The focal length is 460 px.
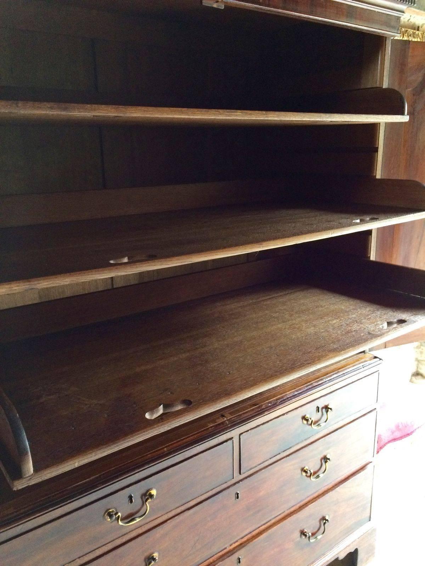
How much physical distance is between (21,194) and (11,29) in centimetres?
39

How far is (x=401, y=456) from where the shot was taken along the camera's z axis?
2.25m

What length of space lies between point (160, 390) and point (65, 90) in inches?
31.7

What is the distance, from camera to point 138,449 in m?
1.02

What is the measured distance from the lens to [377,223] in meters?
1.24

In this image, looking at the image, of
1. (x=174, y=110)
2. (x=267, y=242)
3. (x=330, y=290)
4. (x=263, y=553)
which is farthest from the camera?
(x=330, y=290)

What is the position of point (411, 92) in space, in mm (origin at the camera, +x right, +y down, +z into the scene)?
(740, -712, 1728)

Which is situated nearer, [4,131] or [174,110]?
[174,110]

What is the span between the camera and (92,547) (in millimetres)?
968

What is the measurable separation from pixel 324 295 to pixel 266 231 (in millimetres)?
474

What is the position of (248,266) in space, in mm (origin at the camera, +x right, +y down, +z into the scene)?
(128, -58, 1628)

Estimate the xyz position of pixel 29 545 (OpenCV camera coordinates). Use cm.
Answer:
(-35, 50, 88)

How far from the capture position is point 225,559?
1.21m

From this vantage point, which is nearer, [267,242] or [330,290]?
[267,242]

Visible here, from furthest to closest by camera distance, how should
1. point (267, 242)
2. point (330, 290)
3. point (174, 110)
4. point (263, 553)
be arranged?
point (330, 290) → point (263, 553) → point (267, 242) → point (174, 110)

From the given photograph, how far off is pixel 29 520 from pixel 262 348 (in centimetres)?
62

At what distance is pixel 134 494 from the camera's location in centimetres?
100

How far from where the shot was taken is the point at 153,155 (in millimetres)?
1406

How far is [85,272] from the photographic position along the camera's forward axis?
826mm

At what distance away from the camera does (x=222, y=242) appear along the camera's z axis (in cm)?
103

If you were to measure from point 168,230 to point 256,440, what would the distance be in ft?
1.92

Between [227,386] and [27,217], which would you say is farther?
[27,217]

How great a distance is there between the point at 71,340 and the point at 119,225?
0.33 m
